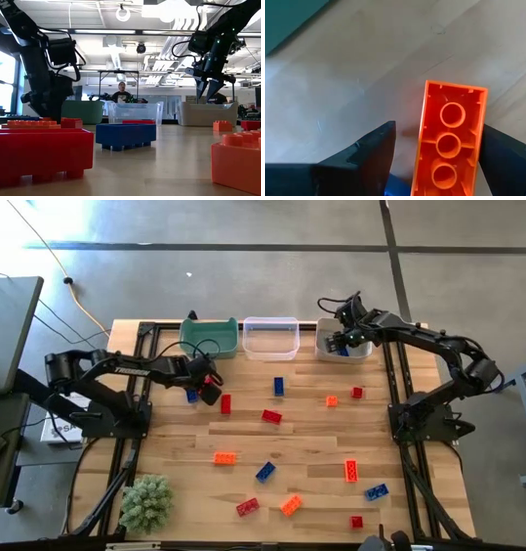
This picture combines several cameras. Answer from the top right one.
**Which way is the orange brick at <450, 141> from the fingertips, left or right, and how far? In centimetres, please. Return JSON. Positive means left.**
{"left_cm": -0.5}

